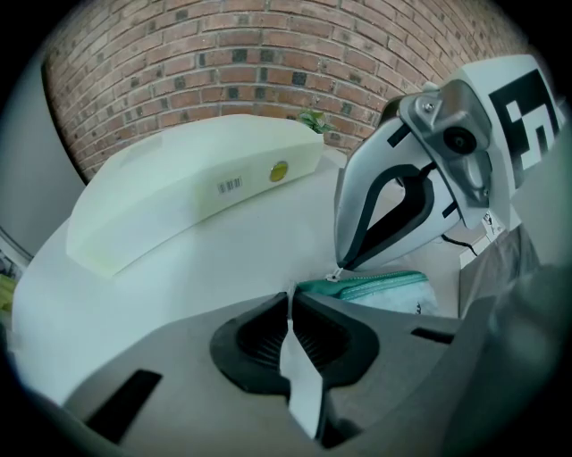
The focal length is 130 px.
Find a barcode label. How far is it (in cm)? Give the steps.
Pixel: (235, 183)
Endpoints: (218, 189), (241, 181)
Span in pixels = sqrt((241 - 218)^2 + (189 - 181)^2) = 24 px
Physical span ≈ 2.4 cm
Depth = focal length * physical span / span in pixels = 130 * 2.4 / 24 = 13.0 cm
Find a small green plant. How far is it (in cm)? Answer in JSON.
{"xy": [310, 118], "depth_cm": 24.7}
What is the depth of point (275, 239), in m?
0.14
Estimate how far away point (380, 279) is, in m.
0.11
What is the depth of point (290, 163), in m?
0.16
